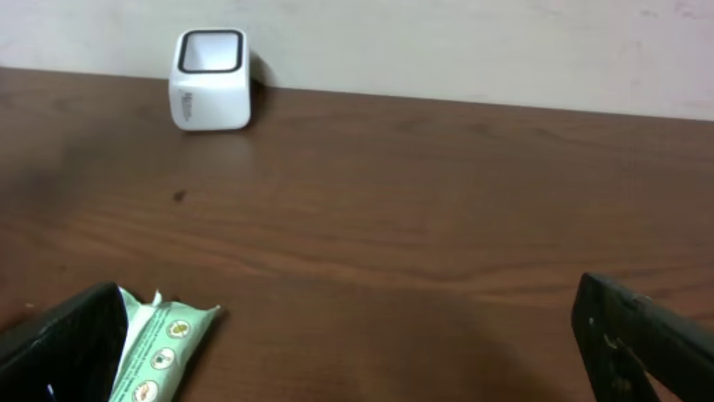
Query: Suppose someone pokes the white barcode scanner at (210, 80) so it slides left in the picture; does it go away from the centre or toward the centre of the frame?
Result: away from the centre
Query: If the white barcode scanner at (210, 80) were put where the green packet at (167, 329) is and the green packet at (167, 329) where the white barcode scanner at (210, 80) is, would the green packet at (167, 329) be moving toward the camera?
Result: no
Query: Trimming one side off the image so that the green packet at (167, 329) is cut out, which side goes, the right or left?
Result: left
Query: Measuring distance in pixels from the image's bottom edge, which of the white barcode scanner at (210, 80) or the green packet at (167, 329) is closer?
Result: the green packet
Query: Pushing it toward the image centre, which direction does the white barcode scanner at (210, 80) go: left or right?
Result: right
